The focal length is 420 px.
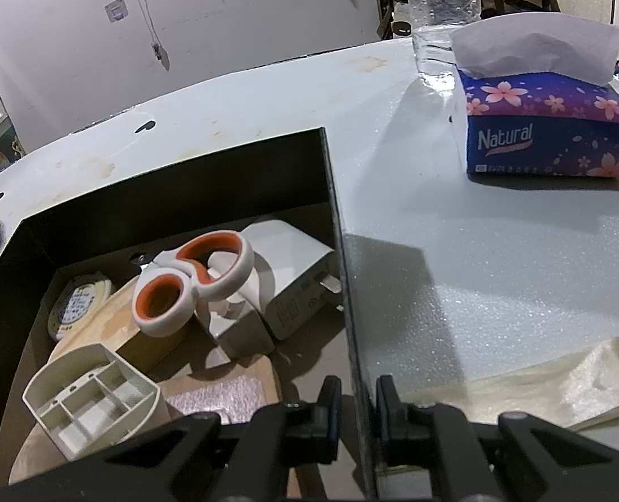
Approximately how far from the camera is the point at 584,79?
0.699ft

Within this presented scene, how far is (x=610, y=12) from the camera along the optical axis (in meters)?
1.182

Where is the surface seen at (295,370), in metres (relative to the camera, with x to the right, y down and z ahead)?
(-0.007, 0.052, 0.180)

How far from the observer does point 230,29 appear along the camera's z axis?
0.962m

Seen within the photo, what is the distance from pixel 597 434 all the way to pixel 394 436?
0.106 meters

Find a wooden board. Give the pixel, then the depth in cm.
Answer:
(111, 326), 19.1 cm

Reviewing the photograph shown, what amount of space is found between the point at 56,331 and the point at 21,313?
26mm

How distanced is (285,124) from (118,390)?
272 mm

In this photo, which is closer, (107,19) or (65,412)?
(65,412)

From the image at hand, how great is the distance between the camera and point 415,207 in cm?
24.3

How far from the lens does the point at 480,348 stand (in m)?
0.167

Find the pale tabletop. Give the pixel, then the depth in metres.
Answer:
(550, 276), 0.184 metres

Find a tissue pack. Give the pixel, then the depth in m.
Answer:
(545, 124), 0.209 m

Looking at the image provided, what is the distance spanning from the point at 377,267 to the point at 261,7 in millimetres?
965

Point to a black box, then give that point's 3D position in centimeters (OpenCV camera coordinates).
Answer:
(173, 197), at (-7.4, -2.9, 21.8)

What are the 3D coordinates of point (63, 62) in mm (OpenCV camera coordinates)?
(-707, -537, 950)

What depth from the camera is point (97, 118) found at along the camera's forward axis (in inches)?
42.29

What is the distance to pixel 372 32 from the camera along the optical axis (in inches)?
39.09

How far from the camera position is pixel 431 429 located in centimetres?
8.1

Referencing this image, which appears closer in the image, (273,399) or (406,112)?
(273,399)

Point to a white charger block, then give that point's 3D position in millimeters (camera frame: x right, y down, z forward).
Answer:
(291, 270), at (-8, 9, 185)

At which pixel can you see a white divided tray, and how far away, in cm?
[94,399], 15.2 cm

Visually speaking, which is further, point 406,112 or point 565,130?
point 406,112
